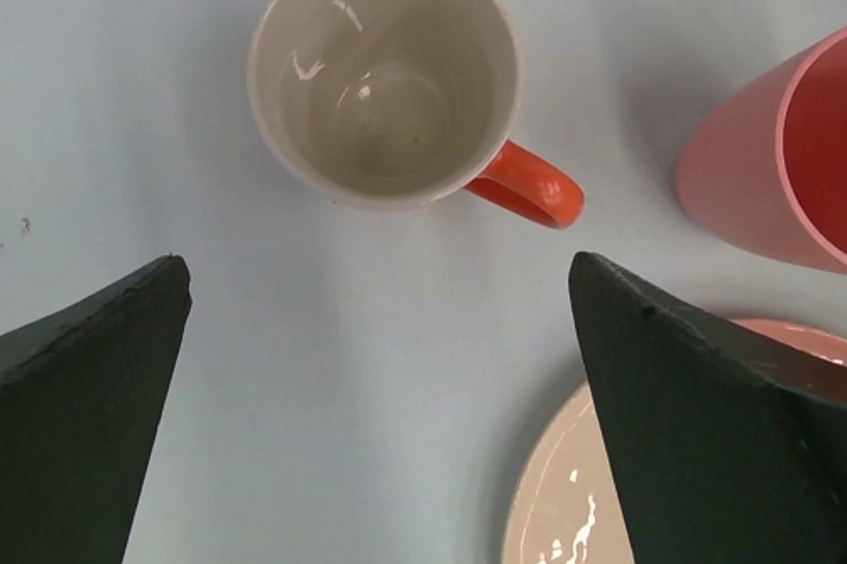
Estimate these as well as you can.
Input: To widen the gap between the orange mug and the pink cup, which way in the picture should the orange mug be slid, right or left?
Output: left
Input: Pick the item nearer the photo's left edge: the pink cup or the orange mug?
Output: the orange mug
